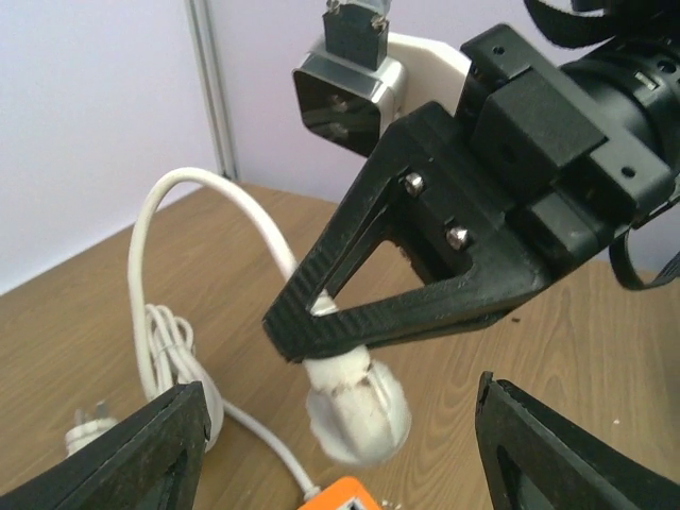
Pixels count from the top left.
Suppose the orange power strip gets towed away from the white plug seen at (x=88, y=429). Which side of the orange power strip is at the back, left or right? Left
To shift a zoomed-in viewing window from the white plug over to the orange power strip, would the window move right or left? Right
